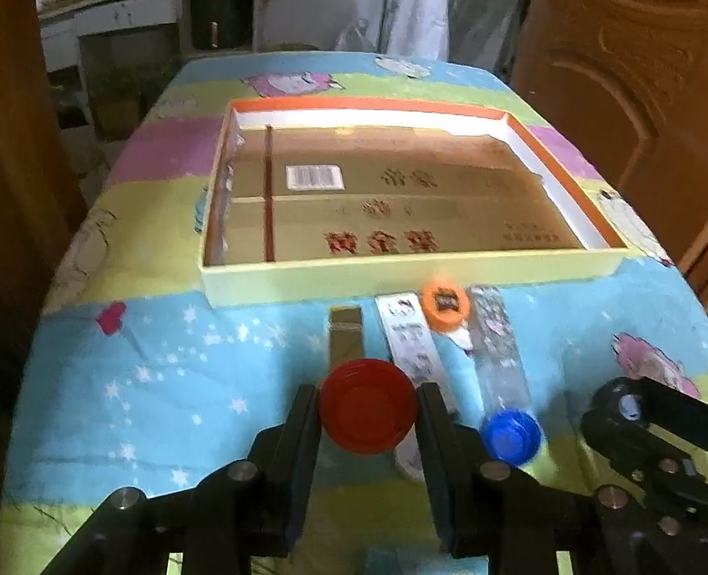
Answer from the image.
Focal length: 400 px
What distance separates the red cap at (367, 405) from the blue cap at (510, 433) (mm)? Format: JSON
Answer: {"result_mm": 108}
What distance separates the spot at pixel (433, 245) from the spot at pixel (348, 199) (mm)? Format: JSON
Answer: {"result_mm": 71}
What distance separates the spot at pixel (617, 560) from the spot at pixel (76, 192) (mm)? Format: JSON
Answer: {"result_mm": 370}
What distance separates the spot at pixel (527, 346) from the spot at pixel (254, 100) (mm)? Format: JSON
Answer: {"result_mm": 318}
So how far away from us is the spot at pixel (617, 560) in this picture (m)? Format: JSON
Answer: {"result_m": 0.045}
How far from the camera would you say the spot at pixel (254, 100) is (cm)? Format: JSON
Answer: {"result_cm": 34.2}
